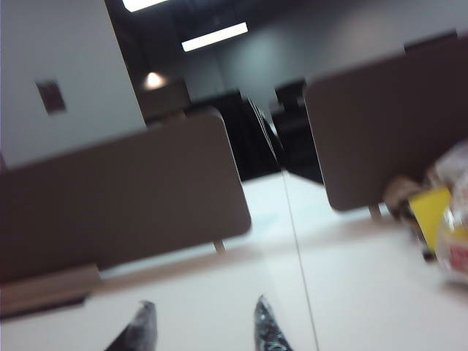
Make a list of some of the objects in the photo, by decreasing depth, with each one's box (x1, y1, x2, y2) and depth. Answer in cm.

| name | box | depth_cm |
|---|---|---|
| ceiling light | [182, 23, 248, 52] | 522.2 |
| black office chair | [272, 80, 323, 184] | 294.8 |
| black office chair | [185, 91, 282, 181] | 283.3 |
| brown desk divider panel | [0, 113, 251, 283] | 84.8 |
| brown desk divider panel | [305, 38, 468, 211] | 75.6 |
| yellow sticky note pad | [410, 187, 451, 252] | 60.4 |
| clear plastic bag | [434, 140, 468, 187] | 60.3 |

